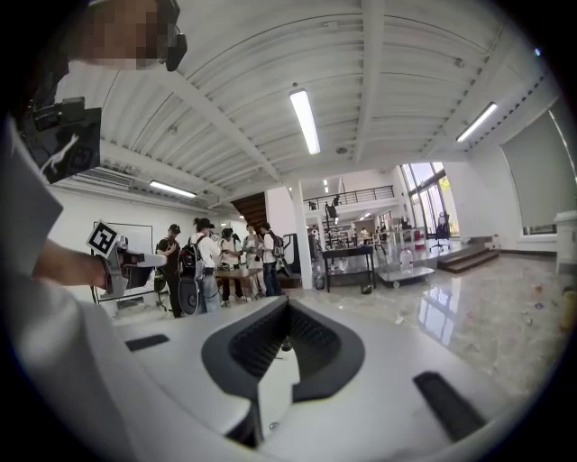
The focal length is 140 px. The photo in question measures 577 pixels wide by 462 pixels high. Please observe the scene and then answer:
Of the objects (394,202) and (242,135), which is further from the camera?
(394,202)

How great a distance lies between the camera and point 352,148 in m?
2.473

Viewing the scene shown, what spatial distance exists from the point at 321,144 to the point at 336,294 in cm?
295.7

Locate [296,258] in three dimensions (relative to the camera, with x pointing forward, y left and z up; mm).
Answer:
(3578, -240, -823)

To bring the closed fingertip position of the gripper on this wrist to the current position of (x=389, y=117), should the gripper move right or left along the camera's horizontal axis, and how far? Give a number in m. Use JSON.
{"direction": "right", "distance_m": 1.686}

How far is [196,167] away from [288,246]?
2.980 m

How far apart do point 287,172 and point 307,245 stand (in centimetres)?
193.2

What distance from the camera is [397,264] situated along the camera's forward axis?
7.433ft

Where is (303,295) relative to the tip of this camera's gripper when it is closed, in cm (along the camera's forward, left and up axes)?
(252.7, -34.3, -135.5)

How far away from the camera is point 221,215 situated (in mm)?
4690

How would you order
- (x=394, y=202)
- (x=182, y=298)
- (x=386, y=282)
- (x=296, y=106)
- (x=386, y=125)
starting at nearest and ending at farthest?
(x=296, y=106), (x=182, y=298), (x=386, y=125), (x=386, y=282), (x=394, y=202)

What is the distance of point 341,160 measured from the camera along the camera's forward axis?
2953 mm

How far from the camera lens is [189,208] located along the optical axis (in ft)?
12.157

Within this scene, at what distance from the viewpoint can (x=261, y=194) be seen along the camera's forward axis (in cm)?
421.5

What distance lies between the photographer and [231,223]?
16.060 ft

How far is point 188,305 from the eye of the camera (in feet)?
4.852

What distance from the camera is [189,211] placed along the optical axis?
3961 mm

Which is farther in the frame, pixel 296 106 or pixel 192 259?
pixel 192 259

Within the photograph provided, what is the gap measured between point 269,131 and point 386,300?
334.7cm

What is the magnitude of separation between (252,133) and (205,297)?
255.6 centimetres

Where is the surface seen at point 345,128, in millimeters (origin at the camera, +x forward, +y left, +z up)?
(1906, -1003, 1704)

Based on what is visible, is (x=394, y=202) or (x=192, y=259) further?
(x=394, y=202)

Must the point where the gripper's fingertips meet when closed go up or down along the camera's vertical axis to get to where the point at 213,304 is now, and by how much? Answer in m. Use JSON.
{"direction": "down", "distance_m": 0.972}

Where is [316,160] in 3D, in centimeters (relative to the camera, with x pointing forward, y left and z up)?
(290.6, -68.8, 157.2)

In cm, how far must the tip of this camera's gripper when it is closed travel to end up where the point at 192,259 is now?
190.7

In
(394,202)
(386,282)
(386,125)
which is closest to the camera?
(386,125)

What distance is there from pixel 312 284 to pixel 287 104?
3455 millimetres
